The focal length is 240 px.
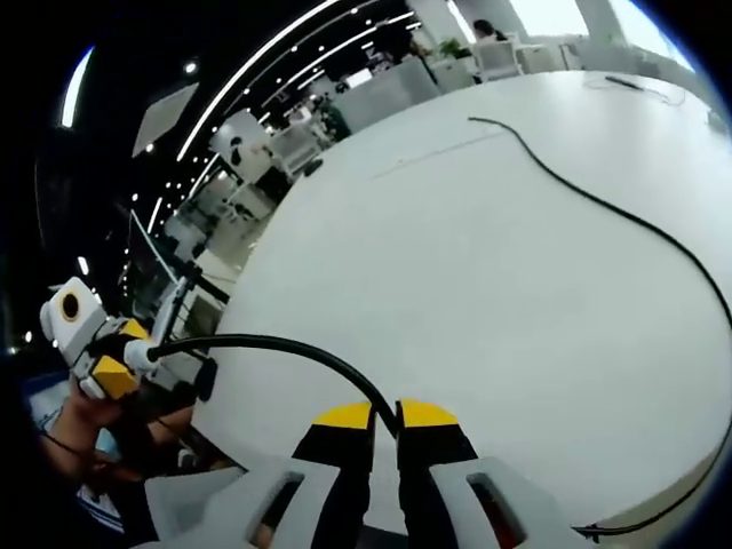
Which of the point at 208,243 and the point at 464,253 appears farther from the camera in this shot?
the point at 208,243

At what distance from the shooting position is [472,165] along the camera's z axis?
351mm

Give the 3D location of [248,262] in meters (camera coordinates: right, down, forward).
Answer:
(-0.387, -0.066, 0.660)

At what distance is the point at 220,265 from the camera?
1.80m

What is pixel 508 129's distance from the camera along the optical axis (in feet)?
1.20

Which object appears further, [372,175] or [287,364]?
[372,175]

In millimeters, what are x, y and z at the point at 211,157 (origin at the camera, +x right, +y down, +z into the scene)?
(-3953, -3032, 4191)

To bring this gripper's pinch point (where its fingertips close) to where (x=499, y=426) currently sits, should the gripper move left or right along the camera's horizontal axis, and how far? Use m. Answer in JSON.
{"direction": "right", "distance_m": 0.089}

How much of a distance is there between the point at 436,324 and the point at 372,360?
76 mm

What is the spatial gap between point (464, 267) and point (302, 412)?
0.817 feet

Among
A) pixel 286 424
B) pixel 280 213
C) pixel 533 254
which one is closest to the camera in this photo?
pixel 533 254

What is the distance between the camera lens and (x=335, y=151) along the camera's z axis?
919mm

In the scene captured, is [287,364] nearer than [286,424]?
No

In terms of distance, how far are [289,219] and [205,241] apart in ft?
18.17

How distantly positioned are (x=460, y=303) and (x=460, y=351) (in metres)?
0.05

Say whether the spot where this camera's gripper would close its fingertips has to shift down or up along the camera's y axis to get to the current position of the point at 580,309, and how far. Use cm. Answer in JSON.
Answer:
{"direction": "up", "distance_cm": 4.0}

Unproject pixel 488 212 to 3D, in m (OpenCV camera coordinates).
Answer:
(0.142, -0.091, 0.274)

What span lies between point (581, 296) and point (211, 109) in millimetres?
5054

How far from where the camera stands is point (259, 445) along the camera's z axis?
24.7 centimetres

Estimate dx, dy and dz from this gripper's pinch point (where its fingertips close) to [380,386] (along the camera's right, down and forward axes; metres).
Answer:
(0.000, 0.037, 0.096)

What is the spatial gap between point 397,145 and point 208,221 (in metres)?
5.75

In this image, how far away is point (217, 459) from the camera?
496mm

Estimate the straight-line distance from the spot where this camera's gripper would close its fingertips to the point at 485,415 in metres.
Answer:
0.10

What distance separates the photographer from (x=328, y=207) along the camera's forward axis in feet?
1.79

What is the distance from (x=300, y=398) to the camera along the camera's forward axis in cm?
26.2

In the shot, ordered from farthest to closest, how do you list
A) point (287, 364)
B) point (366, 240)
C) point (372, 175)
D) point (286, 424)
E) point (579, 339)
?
point (372, 175), point (366, 240), point (287, 364), point (286, 424), point (579, 339)

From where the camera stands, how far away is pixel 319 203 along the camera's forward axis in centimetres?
60.3
